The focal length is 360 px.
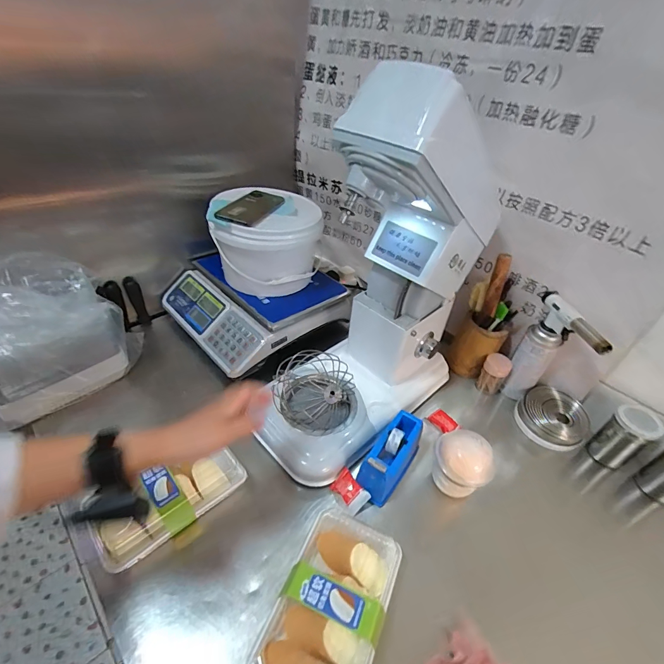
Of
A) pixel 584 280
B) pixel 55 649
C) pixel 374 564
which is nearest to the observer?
pixel 374 564

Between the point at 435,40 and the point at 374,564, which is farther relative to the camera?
the point at 435,40

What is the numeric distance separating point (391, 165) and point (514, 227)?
0.380m

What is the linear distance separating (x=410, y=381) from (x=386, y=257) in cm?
25.8

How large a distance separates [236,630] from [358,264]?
83.6 centimetres

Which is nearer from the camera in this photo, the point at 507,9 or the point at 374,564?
the point at 374,564

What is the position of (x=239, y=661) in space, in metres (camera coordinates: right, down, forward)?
(-0.111, 0.394, 0.415)

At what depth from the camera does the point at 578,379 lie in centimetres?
69.7

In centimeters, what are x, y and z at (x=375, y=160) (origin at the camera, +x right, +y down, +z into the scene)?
(5.0, -19.8, 41.8)

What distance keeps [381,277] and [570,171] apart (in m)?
0.349

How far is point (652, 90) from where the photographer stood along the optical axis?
48.9 centimetres

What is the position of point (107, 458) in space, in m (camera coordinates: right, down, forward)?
(-0.217, 0.122, 0.339)

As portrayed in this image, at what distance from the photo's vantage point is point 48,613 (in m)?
1.002

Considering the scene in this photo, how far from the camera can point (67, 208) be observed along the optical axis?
1.155 metres

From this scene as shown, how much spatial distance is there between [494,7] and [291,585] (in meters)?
0.879

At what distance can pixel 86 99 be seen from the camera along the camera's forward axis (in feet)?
3.070

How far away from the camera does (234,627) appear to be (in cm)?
43.7

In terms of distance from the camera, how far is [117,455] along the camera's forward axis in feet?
1.129

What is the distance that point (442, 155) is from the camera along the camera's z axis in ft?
1.616

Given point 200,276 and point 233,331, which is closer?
point 233,331

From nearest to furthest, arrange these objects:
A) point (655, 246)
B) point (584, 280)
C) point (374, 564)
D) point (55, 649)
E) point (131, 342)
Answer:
point (374, 564), point (655, 246), point (584, 280), point (131, 342), point (55, 649)

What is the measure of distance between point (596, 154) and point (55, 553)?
171.5 centimetres

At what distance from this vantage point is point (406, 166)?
1.295 feet
